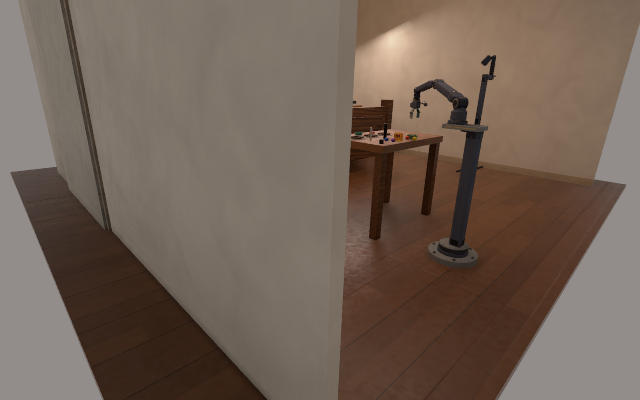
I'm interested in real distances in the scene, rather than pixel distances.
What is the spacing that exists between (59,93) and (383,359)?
355.7 cm

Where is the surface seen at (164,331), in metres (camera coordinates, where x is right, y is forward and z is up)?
(-0.804, 1.739, -0.680)

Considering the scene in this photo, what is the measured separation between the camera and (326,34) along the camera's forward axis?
757mm

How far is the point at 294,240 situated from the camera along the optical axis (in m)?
1.009

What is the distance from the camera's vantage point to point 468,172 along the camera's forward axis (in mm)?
2318

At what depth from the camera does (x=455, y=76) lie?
5597mm

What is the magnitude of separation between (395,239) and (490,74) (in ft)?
4.825

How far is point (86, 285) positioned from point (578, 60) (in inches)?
232.07

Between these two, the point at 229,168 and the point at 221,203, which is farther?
the point at 221,203

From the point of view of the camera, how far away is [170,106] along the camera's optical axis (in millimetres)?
1459

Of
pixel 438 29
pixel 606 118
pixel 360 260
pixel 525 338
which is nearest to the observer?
pixel 525 338

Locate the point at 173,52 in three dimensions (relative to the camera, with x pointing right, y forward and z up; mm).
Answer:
(-579, 1328, 583)

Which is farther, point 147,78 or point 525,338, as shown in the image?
point 525,338

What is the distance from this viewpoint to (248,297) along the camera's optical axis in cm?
130.5

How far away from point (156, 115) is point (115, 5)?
630 millimetres

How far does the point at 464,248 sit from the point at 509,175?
327.8cm

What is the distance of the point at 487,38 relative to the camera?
5140 millimetres

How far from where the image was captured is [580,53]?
14.438 feet

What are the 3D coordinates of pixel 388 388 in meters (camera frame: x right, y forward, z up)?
(0.293, 1.439, -0.806)

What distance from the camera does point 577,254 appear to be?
2.668 metres

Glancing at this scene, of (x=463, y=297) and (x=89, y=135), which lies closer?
(x=463, y=297)

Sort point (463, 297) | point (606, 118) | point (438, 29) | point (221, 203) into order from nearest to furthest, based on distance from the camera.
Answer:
point (221, 203), point (463, 297), point (606, 118), point (438, 29)

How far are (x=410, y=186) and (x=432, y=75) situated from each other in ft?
8.499
